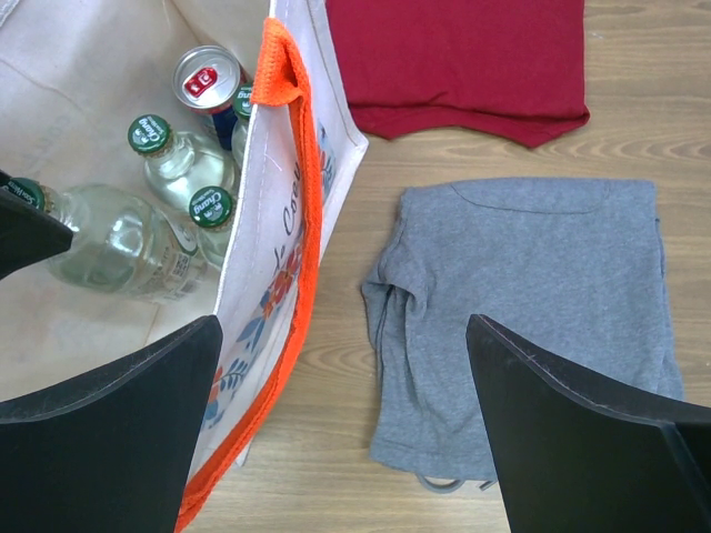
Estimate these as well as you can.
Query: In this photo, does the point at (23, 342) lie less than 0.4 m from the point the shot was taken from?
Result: Yes.
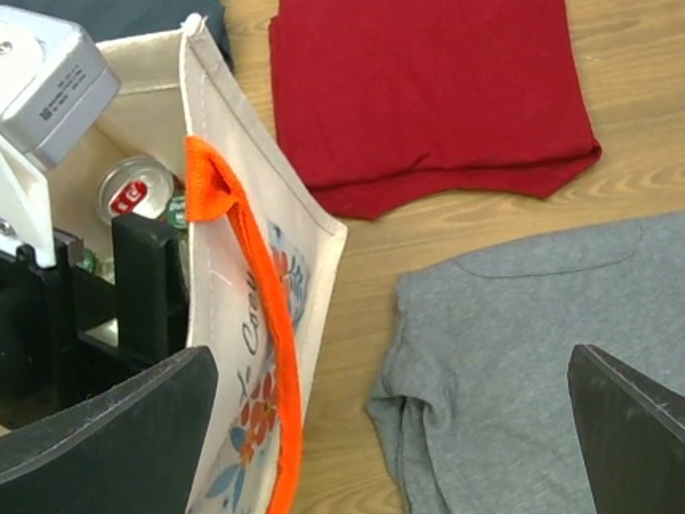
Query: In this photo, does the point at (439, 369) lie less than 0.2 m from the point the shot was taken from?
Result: No.
